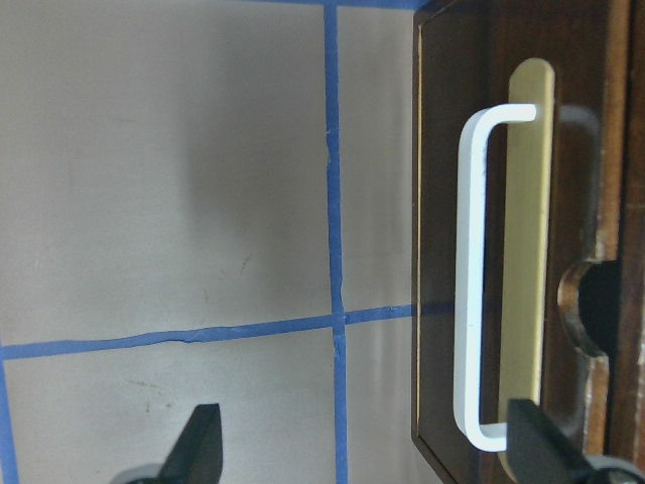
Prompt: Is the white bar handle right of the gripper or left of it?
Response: right

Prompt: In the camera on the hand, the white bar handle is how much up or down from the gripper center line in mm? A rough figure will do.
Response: 47 mm down

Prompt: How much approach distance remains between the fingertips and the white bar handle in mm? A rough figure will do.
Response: ~68 mm

